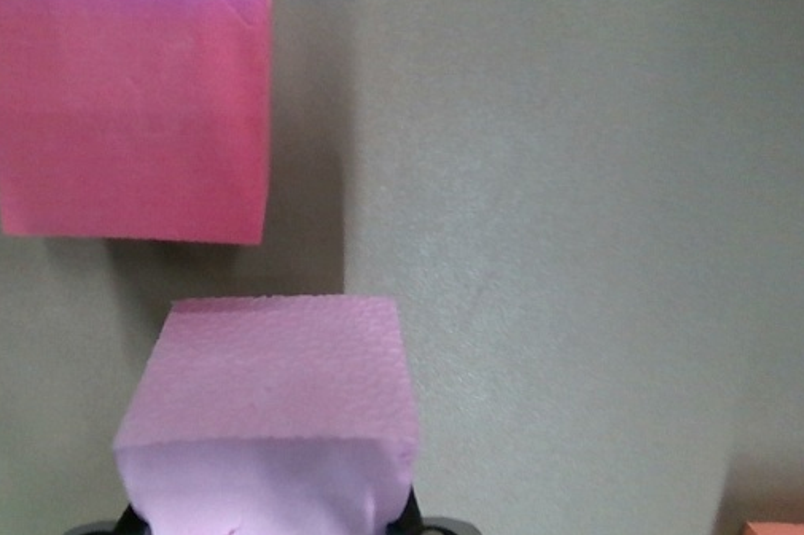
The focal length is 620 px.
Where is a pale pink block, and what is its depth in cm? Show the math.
Pixel: (265, 443)
Opposite edges: (120, 467), (411, 467)
Span in pixels = 411 - 120 = 291 px
Real span ≈ 5.6 cm
Distance from the camera = focal length × real span / span in pixels = 620 × 5.6 / 291 = 11.9 cm
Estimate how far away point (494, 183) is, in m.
0.200
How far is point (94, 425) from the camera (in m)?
0.225
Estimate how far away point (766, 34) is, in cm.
18.7
